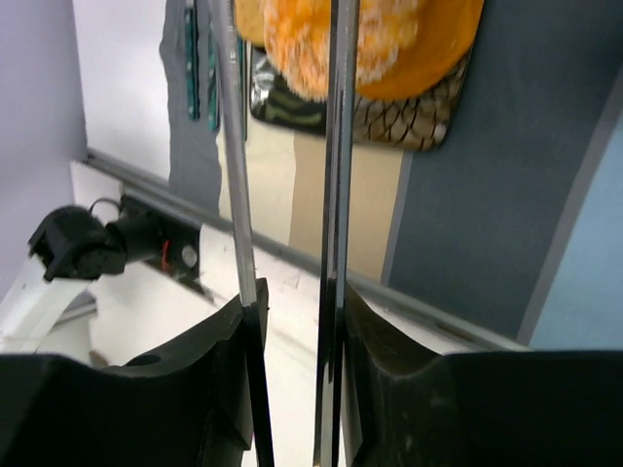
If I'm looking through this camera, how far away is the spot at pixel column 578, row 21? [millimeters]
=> Around 209 millimeters.
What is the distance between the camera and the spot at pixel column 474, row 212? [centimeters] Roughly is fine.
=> Around 27 centimeters.
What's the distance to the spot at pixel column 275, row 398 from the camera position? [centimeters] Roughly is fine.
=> Around 47 centimeters.
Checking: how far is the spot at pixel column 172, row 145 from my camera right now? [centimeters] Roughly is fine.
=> Around 48 centimeters.
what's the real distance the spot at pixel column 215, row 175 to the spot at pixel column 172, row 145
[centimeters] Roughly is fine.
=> Around 9 centimeters.
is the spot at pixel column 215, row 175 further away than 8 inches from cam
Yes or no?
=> Yes.
